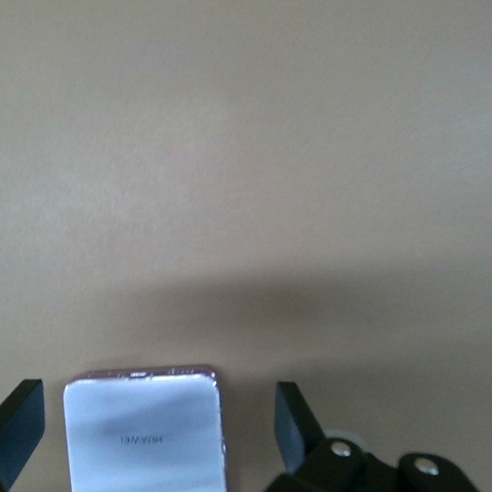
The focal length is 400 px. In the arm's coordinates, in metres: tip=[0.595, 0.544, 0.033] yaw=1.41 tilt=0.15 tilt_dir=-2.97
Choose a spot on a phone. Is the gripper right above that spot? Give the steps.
Phone: at (144, 427)
Where the gripper would land: (168, 375)
Gap right in the picture ≈ -0.012 m
Gap up in the picture ≈ -0.024 m
Picture right, in the arm's axes = (cos(yaw), sin(yaw)) = (cos(1.41), sin(1.41)) = (0.160, 0.987)
Picture up, in the arm's axes = (-sin(yaw), cos(yaw)) = (-0.987, 0.160)
Move = gap right × picture right + gap up × picture up = -0.012 × (0.160, 0.987) + (-0.024) × (-0.987, 0.160) = (0.022, -0.016) m
Target = tip + move = (0.595, 0.544) + (0.022, -0.016) = (0.617, 0.528) m
Length of the move = √(0.022² + (-0.016)²) = 0.027 m
Lined up (within 0.02 m)? 0.027 ≥ 0.02, so no
